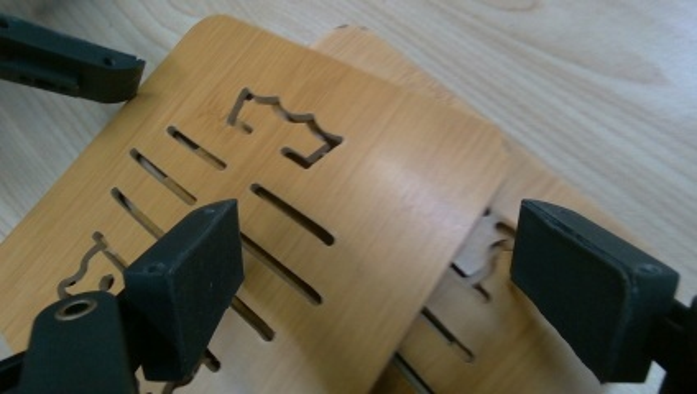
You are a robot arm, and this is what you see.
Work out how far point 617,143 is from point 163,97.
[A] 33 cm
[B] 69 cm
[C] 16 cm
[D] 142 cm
C
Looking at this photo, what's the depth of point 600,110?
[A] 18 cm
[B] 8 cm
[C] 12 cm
C
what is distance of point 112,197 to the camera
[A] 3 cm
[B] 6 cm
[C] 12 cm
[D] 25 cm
C
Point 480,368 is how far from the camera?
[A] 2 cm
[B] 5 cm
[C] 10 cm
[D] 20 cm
C
